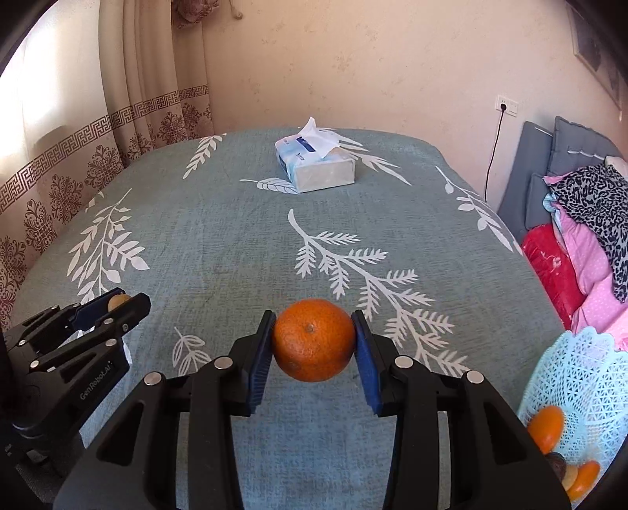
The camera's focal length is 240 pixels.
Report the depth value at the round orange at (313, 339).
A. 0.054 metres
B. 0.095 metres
B
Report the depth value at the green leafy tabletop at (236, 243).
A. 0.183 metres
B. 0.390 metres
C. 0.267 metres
C
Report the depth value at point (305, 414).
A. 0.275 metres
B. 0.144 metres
B
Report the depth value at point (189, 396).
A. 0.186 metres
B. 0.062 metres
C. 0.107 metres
B
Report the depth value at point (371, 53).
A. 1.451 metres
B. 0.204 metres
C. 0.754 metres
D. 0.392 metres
C
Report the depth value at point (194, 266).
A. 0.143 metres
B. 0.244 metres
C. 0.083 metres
B
